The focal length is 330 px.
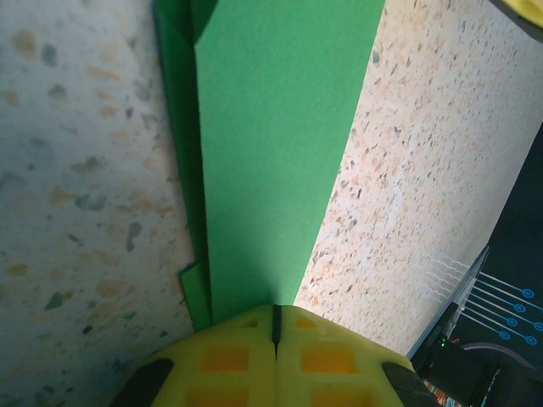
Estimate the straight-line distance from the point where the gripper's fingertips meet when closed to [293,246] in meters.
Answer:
0.03

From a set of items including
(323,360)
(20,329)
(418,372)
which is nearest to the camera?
(20,329)

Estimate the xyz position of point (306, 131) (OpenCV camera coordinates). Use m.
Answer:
(0.007, -0.015, 0.070)

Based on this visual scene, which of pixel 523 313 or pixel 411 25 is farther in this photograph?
pixel 523 313

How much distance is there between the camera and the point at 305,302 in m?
0.11

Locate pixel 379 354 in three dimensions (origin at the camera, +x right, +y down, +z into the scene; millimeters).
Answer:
(21, 30, 65)

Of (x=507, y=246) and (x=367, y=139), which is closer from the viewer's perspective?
(x=367, y=139)

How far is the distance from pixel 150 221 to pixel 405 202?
4.91 inches

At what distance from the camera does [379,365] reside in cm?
6.1

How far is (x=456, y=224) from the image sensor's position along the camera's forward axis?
10.62 inches

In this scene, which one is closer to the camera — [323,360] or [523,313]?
[323,360]

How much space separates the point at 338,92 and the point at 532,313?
0.78 metres

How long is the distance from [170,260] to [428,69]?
0.350 feet

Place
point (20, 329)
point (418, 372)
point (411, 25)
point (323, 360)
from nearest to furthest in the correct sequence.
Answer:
1. point (20, 329)
2. point (323, 360)
3. point (411, 25)
4. point (418, 372)

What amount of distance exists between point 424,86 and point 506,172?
36.6cm

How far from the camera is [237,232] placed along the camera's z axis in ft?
0.22

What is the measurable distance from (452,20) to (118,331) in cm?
13.7

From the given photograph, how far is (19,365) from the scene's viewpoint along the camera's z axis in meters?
0.05

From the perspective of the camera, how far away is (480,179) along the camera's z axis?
10.98 inches

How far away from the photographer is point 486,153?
253mm

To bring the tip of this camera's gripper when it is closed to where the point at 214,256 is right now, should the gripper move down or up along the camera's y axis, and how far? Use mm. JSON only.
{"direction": "up", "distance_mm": 24}

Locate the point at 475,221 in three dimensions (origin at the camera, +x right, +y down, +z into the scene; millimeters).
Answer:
(224, 20, 359)

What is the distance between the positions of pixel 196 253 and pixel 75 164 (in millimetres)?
29

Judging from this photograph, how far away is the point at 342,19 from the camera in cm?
6.3

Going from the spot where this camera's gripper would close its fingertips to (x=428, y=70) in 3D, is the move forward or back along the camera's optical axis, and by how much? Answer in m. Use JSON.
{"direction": "forward", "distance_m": 0.021}

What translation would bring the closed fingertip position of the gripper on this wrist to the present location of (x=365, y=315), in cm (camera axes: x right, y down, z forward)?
(4.8, 2.5, 8.0)

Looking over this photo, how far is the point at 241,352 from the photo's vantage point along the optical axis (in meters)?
0.07
